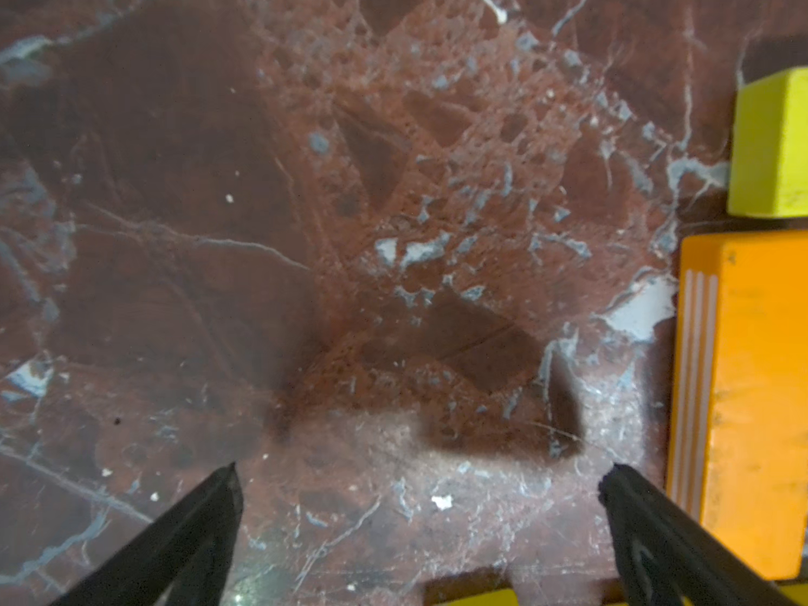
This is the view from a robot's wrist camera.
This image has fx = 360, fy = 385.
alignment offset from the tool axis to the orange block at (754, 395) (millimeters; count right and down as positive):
(+80, -25)
